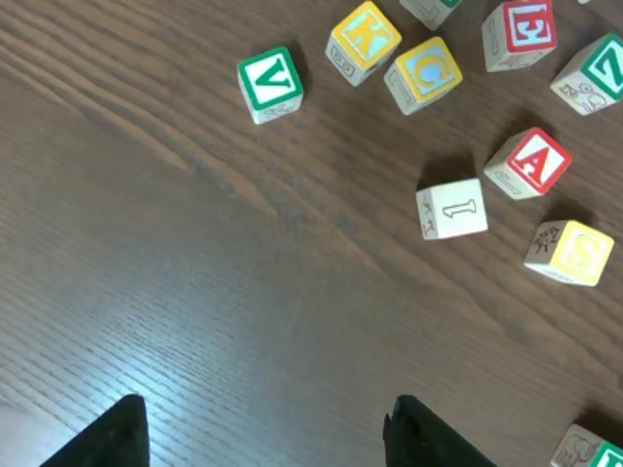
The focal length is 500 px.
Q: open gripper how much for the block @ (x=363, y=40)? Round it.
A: 4cm
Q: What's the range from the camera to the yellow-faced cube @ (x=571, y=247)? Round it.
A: 28cm
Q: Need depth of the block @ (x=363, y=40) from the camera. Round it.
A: 28cm
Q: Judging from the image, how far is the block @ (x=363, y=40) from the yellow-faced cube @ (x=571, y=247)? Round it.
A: 17cm
